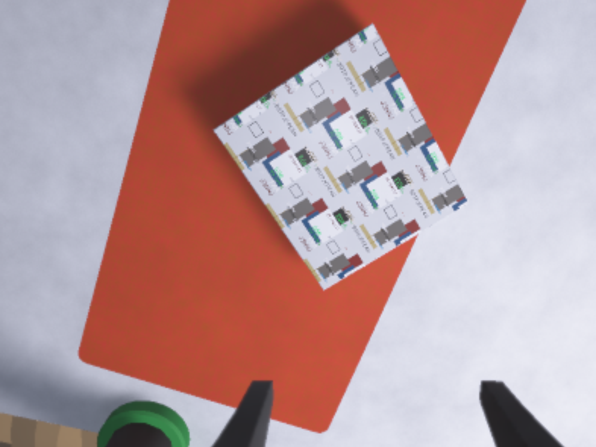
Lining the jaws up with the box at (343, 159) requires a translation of 9 mm to the left and 32 mm up.
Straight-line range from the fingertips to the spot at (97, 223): 399 mm.
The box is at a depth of 402 mm.
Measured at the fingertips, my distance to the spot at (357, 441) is 436 mm.
